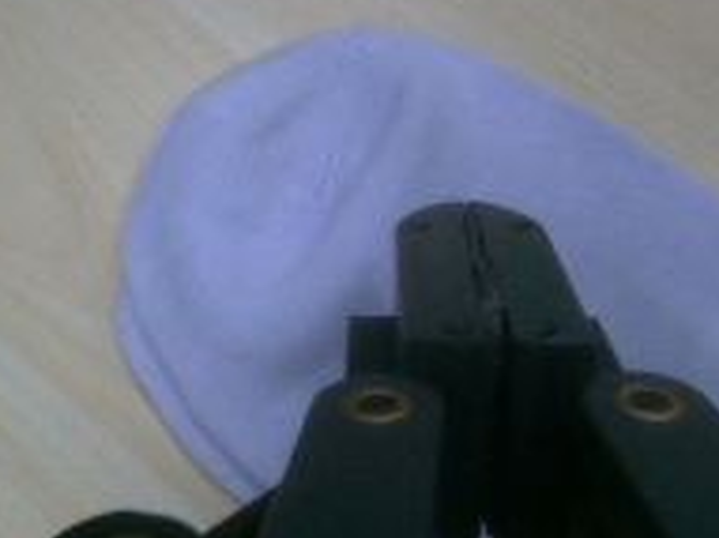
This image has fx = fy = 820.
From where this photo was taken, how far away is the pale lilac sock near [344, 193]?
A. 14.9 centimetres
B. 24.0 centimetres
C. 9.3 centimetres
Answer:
A
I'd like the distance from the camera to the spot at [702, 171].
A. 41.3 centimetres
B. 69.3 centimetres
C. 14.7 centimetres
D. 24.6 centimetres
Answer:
C
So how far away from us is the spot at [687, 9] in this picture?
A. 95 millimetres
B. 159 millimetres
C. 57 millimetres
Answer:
B
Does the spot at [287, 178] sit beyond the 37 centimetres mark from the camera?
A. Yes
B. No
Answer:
B
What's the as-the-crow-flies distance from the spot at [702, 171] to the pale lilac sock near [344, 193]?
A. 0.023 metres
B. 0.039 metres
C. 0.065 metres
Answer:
C
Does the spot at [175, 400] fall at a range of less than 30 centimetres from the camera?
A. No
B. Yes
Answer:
B
